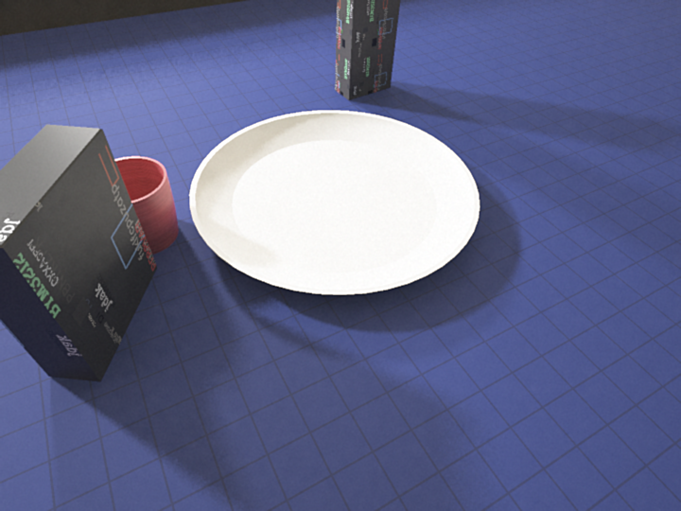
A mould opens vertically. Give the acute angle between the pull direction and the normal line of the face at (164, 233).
85 degrees

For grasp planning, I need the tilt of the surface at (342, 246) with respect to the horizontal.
0 degrees

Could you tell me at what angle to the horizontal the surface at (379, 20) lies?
90 degrees

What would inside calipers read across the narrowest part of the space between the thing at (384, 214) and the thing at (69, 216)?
3.3 centimetres

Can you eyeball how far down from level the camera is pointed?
47 degrees

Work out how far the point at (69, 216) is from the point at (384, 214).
20.9 centimetres

